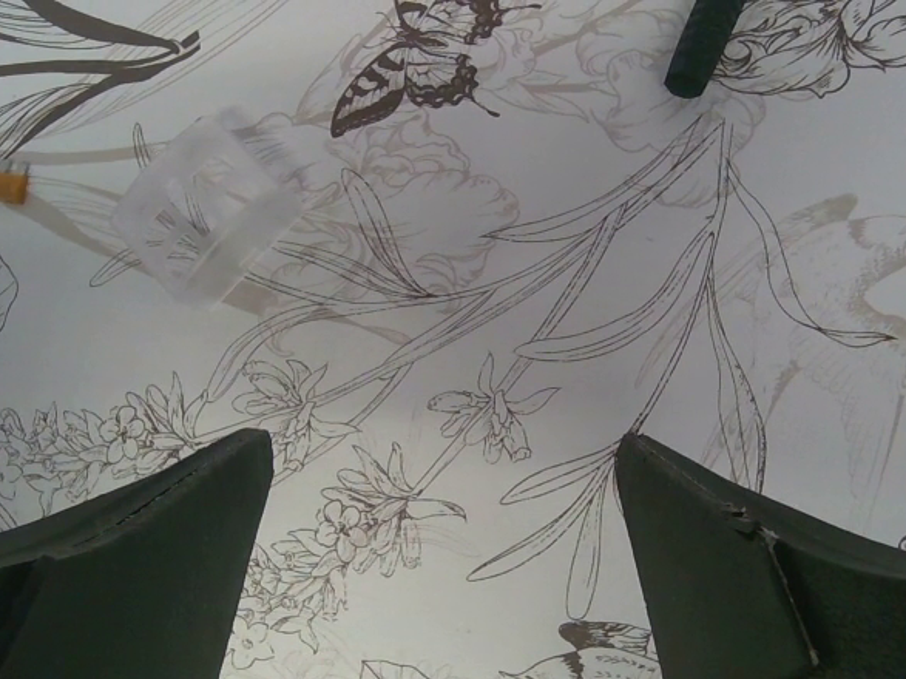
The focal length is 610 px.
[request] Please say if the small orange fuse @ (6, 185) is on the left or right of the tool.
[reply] Left
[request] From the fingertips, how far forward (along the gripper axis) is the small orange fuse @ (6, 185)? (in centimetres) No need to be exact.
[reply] ~15 cm
